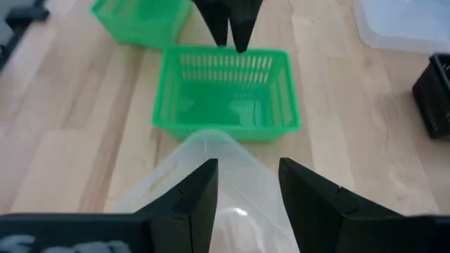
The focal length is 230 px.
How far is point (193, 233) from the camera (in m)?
0.061
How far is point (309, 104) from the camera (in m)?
0.314
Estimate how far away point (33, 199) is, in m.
0.237
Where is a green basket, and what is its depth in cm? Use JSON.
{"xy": [227, 90], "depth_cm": 31.5}
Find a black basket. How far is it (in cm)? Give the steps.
Pixel: (432, 86)
Endpoints: (431, 56), (431, 137)
Span in pixels = 137 - 56 = 81 px
True span ~ 10.5 cm
Distance from the camera = focal length * true span / span in pixels = 230 * 10.5 / 81 = 29.8 cm
